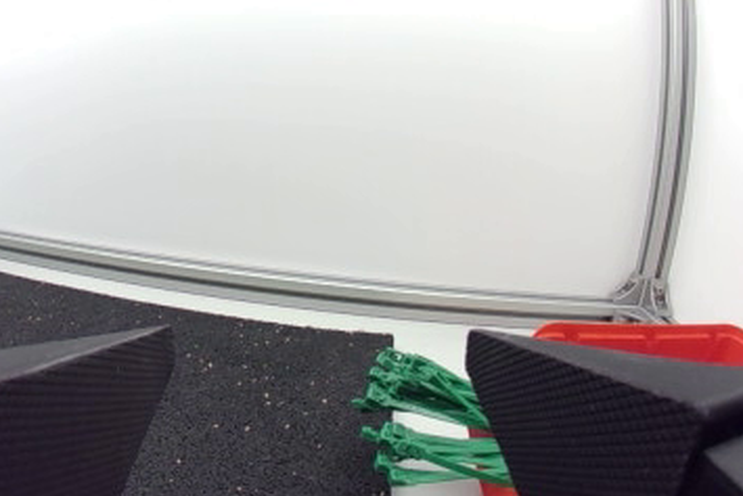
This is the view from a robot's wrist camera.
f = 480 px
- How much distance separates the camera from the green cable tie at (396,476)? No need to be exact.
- The green cable tie at (396,476) sits about 21 cm away.
